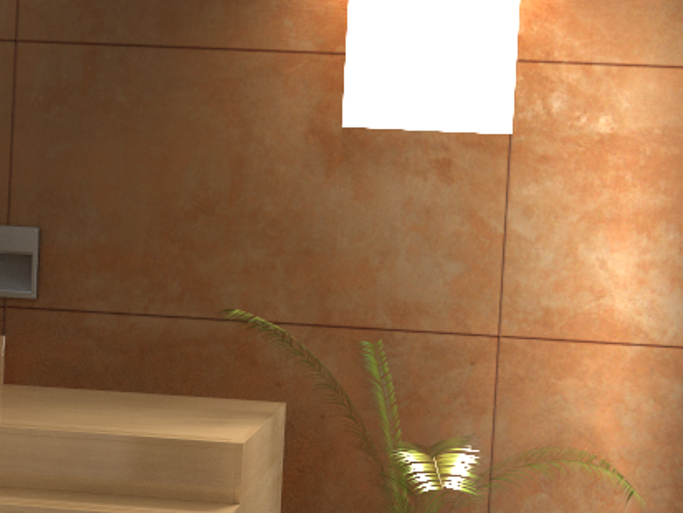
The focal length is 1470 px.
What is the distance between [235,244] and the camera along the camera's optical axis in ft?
17.3

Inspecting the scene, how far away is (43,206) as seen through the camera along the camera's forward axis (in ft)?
17.5

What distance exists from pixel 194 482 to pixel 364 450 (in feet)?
3.58

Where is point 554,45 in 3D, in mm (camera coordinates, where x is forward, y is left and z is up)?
(5165, -745, 737)

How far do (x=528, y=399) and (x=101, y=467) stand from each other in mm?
1633

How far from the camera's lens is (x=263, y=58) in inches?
207

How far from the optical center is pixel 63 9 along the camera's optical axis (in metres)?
5.32

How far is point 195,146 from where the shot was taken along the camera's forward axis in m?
5.28

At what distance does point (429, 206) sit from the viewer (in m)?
5.21

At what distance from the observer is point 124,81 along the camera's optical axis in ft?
17.4

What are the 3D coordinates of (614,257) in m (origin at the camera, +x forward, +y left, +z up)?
(5.16, -0.95, 0.00)

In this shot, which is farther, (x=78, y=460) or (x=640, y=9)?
(x=640, y=9)

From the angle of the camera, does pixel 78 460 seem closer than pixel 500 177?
Yes

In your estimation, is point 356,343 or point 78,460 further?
point 356,343

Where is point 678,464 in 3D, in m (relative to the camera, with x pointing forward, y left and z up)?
(5.16, -1.18, -0.73)

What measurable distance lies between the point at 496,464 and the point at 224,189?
138 cm

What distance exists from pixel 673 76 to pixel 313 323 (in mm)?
1528

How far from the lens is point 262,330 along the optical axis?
4951 mm

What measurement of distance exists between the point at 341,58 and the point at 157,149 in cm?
74

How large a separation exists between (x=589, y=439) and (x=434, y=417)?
0.55 metres

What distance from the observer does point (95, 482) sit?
4.32 meters
